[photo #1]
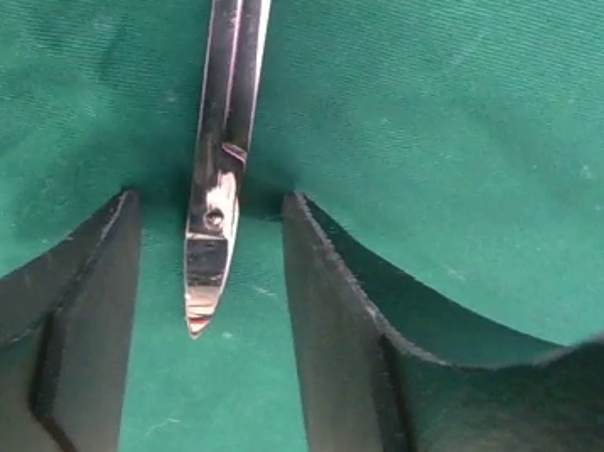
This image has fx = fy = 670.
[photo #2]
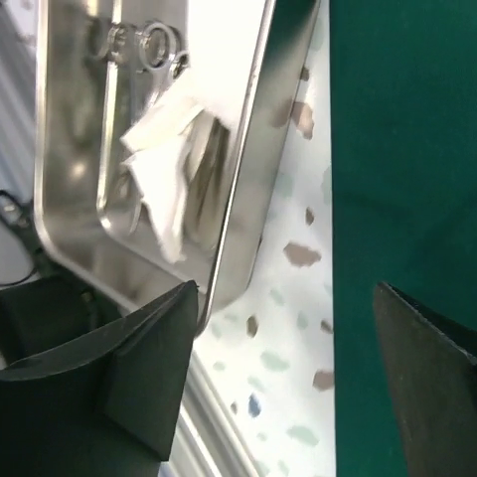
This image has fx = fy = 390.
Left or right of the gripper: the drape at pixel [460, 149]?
Right.
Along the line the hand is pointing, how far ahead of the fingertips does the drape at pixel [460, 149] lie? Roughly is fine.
Around 5 cm.
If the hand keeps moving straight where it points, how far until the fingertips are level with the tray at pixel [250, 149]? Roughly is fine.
Around 6 cm.
